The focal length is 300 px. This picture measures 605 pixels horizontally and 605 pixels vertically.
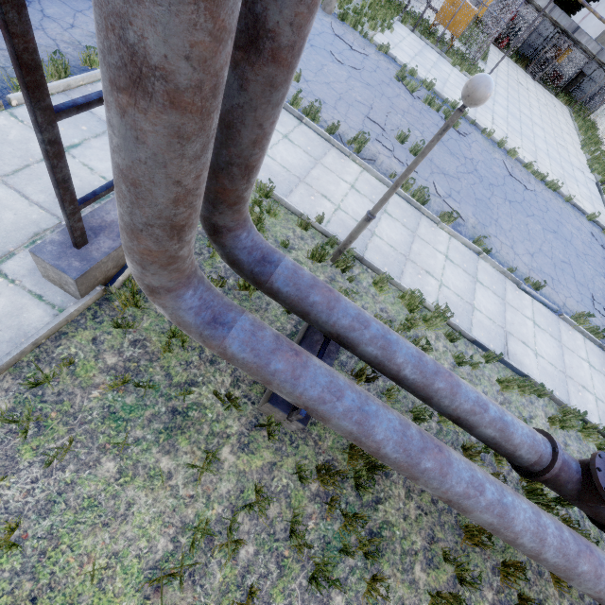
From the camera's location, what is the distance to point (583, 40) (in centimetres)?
2761

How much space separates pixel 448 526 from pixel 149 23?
6.11 meters

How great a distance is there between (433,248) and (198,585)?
301 inches

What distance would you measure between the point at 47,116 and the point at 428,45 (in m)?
21.5

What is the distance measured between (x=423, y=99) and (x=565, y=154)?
1279cm

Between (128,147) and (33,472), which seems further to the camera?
(33,472)

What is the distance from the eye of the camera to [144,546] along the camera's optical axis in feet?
9.95

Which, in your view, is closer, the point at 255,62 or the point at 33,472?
the point at 255,62

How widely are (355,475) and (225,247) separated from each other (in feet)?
11.5

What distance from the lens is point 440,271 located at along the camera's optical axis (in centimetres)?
733

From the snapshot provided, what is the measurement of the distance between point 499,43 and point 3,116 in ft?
125

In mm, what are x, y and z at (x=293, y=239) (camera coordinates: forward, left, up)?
(5820, 173, 1210)

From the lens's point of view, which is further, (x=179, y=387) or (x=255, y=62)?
(x=179, y=387)

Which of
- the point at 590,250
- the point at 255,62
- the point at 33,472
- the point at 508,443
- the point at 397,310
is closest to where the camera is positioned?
the point at 255,62

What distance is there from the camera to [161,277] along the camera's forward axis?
2686 millimetres

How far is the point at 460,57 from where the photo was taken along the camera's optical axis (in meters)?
16.7

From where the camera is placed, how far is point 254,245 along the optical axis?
3.67m

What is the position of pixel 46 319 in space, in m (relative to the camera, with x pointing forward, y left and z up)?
(3.58, 3.02, -0.21)

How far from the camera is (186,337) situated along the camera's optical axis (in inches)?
163

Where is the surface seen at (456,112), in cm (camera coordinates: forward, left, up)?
(355, -180, 223)

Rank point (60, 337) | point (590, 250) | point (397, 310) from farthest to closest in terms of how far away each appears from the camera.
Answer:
point (590, 250) → point (397, 310) → point (60, 337)

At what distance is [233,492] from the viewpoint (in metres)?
3.55

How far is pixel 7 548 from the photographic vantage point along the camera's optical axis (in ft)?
8.25
